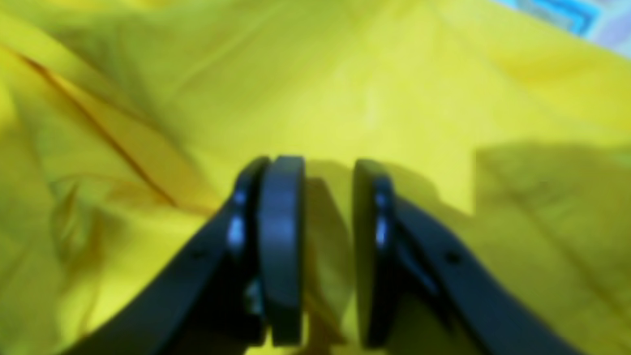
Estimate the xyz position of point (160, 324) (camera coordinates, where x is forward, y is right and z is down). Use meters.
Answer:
(0.063, -0.023, 0.022)

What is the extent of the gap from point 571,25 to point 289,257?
0.119 meters

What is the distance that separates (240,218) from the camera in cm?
8.8

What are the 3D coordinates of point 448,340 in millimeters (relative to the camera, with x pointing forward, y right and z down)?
(69, 21, 26)

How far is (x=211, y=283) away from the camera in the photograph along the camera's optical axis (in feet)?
0.244

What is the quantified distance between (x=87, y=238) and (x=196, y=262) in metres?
0.077

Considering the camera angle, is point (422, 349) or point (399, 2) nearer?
point (422, 349)

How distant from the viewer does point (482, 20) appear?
141 mm

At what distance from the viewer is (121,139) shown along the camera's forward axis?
15.8 centimetres

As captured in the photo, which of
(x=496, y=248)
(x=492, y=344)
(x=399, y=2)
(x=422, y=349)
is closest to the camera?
(x=492, y=344)

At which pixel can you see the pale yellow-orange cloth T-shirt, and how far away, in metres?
(369, 83), 0.138 metres

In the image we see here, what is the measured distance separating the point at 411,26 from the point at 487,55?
0.025m

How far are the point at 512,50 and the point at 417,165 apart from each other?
48mm

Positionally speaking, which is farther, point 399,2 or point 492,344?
point 399,2

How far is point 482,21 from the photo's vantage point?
5.53 inches

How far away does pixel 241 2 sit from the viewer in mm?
131

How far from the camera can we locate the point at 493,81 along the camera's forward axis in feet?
0.435

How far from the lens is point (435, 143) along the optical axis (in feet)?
0.420
